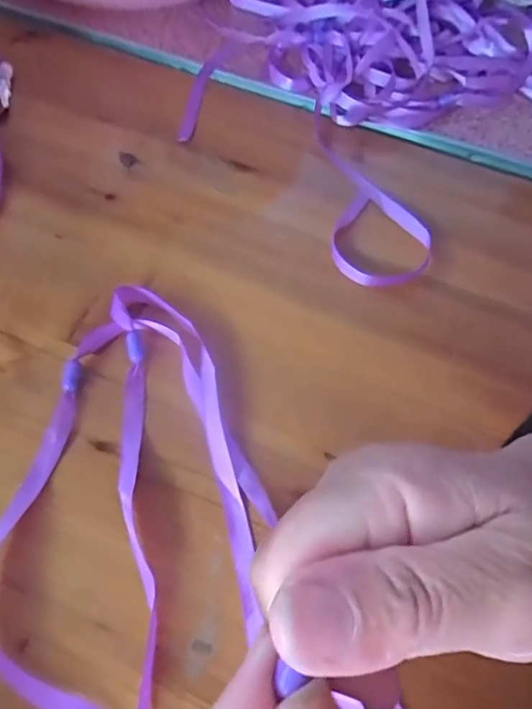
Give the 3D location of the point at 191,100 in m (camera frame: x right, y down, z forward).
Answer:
(-0.057, -0.196, 0.396)

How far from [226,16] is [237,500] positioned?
1.476 ft

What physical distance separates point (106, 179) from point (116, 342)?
133 millimetres

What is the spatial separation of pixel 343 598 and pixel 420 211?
302 millimetres

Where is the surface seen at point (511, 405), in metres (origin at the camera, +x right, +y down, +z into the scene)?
(0.132, 0.027, 0.276)

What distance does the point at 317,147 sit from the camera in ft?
1.254

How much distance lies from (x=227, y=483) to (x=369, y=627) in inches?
5.50

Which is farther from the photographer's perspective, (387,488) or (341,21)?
(341,21)

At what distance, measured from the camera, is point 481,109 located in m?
0.409

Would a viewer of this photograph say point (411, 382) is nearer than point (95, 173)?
Yes

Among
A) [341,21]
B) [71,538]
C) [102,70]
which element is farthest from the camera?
[341,21]

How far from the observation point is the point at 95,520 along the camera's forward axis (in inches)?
8.96

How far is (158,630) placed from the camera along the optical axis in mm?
207

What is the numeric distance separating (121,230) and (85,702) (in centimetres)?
24.5

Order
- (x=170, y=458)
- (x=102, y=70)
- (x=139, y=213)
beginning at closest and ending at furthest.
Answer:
(x=170, y=458) → (x=139, y=213) → (x=102, y=70)

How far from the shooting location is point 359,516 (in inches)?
4.74

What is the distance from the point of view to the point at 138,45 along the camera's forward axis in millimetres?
430

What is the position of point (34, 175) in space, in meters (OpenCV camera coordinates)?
(-0.153, -0.119, 0.342)

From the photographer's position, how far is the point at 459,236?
339mm

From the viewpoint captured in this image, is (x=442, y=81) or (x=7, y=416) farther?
(x=442, y=81)

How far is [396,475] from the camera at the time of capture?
12.6cm

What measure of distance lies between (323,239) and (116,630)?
0.798 feet

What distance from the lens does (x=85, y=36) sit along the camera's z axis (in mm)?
444
